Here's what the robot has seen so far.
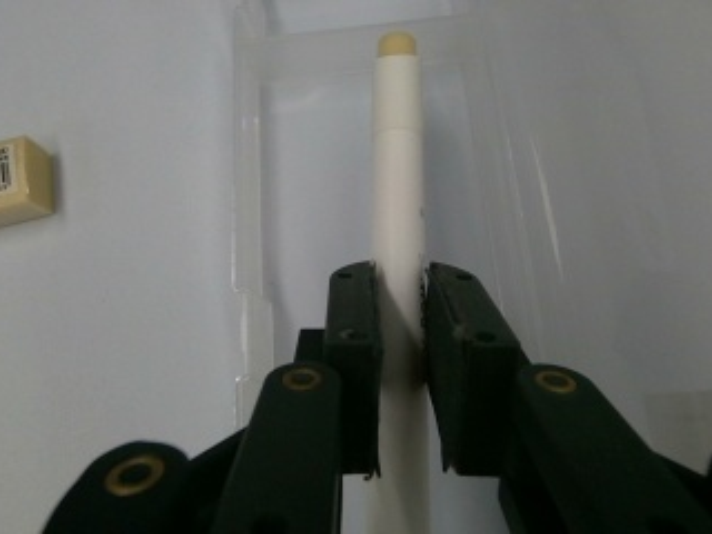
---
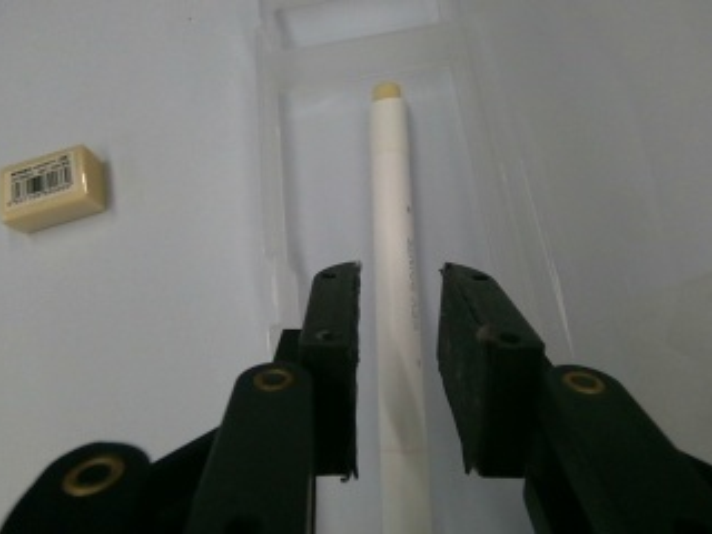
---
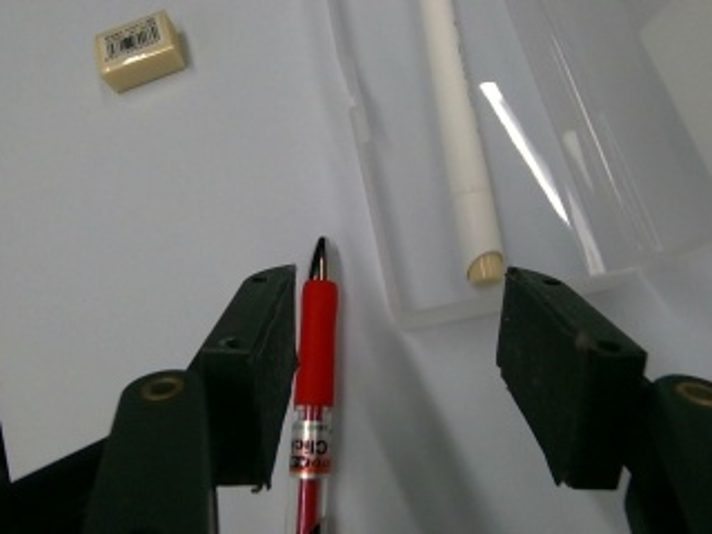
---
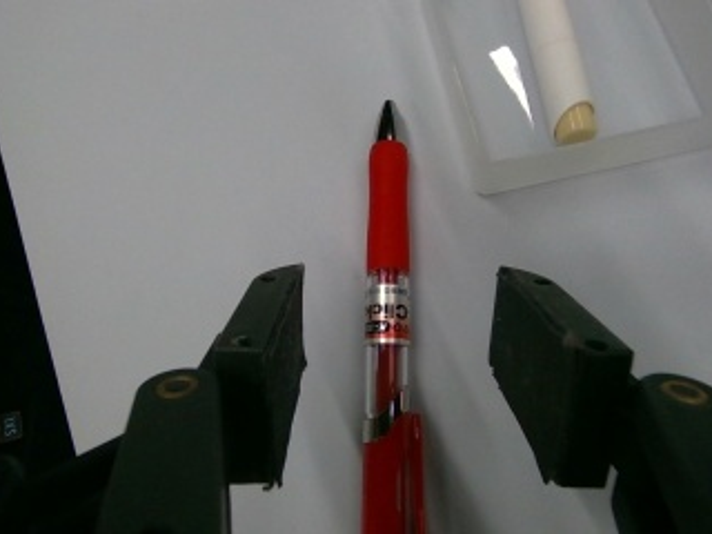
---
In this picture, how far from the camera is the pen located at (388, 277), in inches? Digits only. 5.0
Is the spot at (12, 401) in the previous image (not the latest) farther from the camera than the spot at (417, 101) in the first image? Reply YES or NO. YES
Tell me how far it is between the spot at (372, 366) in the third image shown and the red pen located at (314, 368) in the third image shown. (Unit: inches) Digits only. 0.8
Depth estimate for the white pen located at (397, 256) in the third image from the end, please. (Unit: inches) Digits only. 6.1
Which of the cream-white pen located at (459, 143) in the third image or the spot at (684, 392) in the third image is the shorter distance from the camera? spot at (684, 392) in the third image
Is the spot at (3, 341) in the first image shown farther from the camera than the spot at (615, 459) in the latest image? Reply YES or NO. YES
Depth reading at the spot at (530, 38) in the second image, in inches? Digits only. 7.1
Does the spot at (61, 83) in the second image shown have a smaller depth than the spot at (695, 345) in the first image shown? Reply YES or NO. NO
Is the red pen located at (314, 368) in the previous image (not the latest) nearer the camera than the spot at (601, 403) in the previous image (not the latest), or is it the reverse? spot at (601, 403) in the previous image (not the latest)
